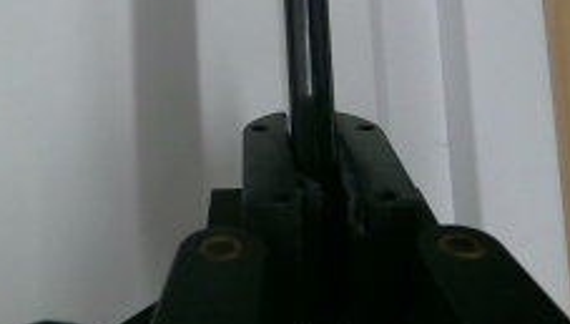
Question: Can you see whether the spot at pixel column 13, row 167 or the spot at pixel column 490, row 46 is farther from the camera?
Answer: the spot at pixel column 490, row 46

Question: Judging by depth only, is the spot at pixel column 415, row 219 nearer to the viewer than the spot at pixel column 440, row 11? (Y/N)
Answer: Y

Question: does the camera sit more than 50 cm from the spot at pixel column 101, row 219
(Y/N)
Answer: N

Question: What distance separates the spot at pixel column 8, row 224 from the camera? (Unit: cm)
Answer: 22.9 cm

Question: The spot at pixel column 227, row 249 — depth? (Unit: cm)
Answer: 7.4 cm

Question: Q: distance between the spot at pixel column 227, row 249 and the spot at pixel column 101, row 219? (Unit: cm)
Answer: 18.3 cm

